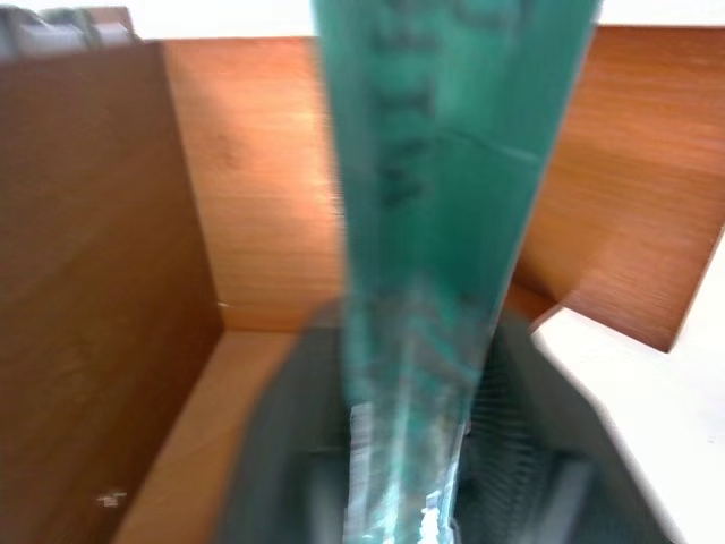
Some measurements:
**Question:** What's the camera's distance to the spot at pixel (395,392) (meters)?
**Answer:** 0.063 meters from the camera.

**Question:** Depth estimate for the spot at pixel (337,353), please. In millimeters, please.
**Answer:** The depth is 68 millimeters.

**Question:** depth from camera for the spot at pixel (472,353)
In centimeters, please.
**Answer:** Depth: 6.2 centimeters.

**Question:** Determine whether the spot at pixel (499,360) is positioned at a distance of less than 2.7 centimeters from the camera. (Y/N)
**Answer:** N

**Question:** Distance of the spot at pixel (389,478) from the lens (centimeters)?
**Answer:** Close to 7.2 centimeters.

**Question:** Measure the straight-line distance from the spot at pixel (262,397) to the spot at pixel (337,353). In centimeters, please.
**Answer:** Estimated: 1.3 centimeters.

